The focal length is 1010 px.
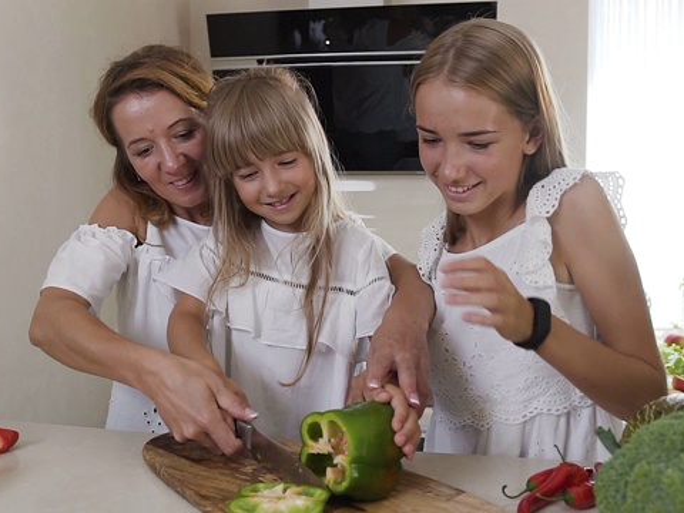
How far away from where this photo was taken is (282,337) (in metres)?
1.77

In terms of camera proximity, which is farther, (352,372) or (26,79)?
(26,79)

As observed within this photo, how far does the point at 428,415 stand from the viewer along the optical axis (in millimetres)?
3417

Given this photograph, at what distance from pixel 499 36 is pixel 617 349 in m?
0.52

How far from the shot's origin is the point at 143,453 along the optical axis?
60.0 inches

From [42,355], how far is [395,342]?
1920 millimetres

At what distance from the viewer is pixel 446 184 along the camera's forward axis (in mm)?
1552

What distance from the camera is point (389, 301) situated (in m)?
1.74

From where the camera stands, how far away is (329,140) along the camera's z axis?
4103 millimetres

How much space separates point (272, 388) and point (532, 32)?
2.60m

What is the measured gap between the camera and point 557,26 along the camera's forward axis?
13.1 ft

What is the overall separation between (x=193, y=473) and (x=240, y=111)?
1.98 ft

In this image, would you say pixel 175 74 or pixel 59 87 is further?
pixel 59 87

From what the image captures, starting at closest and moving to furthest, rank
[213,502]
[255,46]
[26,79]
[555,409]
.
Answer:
[213,502], [555,409], [26,79], [255,46]

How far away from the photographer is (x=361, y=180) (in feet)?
13.5

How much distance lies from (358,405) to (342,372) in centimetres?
42

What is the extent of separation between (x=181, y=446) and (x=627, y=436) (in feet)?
2.26

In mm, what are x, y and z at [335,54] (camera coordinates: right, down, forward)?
(-25, -786, 3920)

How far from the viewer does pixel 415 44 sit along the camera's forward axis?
3.85 meters

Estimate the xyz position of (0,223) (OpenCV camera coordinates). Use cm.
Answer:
(-102, -10, 296)

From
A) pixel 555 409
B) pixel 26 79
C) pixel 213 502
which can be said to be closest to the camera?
pixel 213 502

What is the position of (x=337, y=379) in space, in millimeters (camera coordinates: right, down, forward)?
(-9, 219, 1786)
